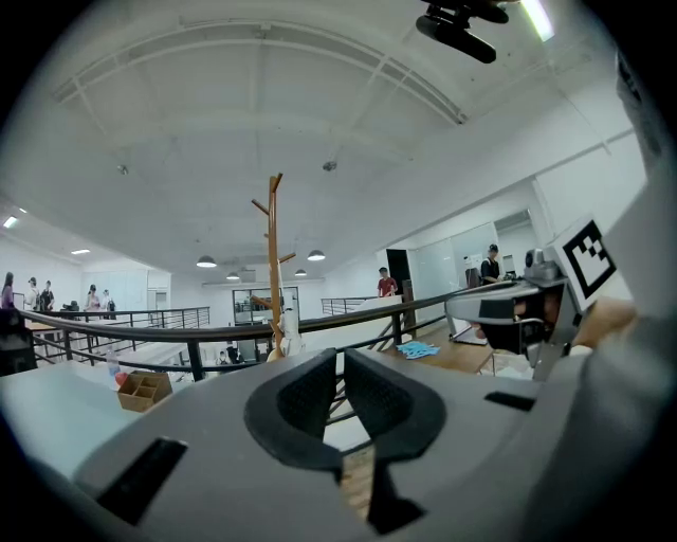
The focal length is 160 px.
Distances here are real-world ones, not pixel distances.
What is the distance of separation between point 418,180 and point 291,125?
2.672 meters

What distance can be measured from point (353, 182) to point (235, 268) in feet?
18.141

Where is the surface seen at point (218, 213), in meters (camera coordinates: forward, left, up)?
(3.391, 3.049, 1.469)

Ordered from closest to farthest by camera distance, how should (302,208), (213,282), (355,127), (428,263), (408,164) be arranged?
(355,127), (408,164), (302,208), (428,263), (213,282)

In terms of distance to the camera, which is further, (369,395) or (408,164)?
(408,164)

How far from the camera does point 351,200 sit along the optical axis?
4017mm

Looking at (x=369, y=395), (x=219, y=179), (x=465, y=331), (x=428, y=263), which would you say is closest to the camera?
(x=369, y=395)

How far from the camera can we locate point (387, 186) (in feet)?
11.731

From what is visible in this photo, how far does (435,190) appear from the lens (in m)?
2.783

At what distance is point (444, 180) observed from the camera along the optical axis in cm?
256.1

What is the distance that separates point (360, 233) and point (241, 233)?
364.7cm

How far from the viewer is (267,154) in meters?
2.355

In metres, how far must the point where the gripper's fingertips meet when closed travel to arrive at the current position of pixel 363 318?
1.110

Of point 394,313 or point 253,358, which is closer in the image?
point 394,313

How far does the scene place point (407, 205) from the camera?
11.112 ft

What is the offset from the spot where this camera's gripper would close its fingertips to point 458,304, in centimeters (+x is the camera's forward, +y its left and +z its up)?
(4.1, -12.5, 1.6)

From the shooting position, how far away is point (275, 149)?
2.317 meters

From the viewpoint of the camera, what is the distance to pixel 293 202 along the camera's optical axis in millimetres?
3741

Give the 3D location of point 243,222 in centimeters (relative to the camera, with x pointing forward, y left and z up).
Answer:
(399.8, 263.7, 134.5)

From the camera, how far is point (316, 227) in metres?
4.876

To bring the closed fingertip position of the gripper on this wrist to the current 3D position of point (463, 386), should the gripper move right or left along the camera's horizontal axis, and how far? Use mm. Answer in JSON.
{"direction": "right", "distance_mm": 42}

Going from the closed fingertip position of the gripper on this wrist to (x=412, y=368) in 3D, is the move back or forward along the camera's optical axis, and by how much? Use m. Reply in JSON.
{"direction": "back", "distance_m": 0.041}

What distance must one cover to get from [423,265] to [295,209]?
439.1 cm

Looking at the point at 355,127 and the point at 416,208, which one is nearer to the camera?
the point at 355,127

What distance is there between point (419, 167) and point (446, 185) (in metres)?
0.701

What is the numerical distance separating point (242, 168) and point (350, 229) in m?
3.466

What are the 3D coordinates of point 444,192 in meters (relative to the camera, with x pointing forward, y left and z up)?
(2.668, -2.126, 1.578)
